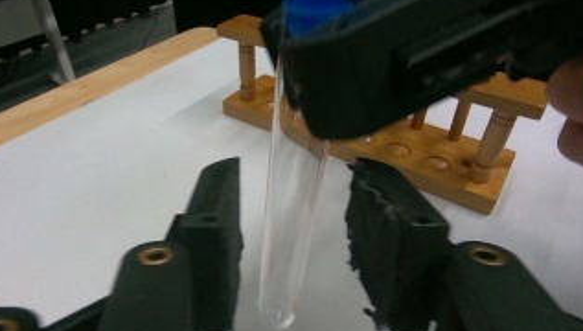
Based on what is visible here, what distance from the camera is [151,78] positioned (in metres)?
0.438

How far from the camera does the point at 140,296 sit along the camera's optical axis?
0.060 metres

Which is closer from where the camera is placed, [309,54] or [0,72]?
[309,54]

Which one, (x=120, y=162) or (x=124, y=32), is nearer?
(x=120, y=162)

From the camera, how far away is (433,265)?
0.078 m

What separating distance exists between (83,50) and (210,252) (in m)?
2.292

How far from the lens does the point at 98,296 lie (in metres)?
0.223

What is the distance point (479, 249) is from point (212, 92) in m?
0.370

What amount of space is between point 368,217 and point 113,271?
0.657 feet

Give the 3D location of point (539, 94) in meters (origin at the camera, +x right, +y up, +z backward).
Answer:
(0.147, 0.042, -0.250)

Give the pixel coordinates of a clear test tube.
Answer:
(287, 234)

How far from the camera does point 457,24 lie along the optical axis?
79 millimetres

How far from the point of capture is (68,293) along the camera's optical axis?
0.223 metres

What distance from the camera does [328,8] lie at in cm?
8.5

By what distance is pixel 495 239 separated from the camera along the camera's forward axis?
272 mm

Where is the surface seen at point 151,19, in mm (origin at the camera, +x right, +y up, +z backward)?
(-846, 882, -2372)

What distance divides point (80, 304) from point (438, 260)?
214 mm
